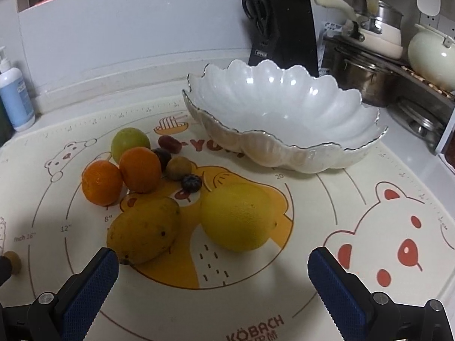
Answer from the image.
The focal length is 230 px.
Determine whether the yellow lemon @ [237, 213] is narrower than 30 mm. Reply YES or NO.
NO
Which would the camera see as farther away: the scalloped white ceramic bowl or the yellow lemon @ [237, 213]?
The scalloped white ceramic bowl
